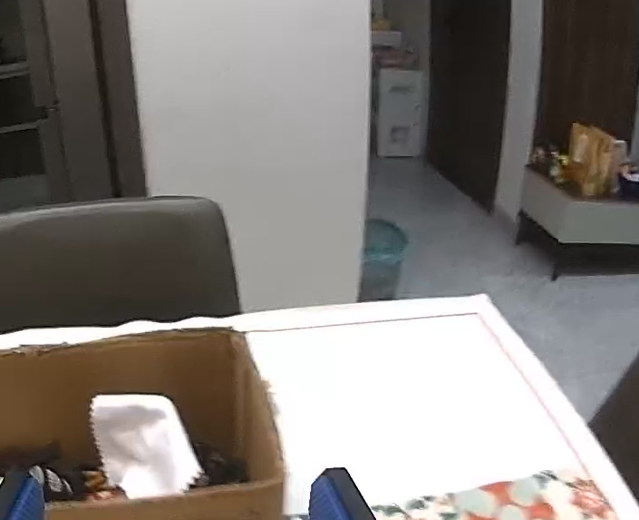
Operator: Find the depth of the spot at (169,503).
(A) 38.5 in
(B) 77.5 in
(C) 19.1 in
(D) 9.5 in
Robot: (D) 9.5 in
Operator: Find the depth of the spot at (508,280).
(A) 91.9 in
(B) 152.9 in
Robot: (A) 91.9 in
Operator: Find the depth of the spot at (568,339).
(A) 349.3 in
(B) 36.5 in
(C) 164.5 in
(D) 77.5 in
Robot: (D) 77.5 in
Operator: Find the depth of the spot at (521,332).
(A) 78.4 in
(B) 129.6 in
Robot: (A) 78.4 in
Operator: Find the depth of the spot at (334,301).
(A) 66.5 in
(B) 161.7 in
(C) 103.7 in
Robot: (A) 66.5 in
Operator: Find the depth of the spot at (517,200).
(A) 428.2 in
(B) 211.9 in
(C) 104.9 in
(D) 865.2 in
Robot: (C) 104.9 in
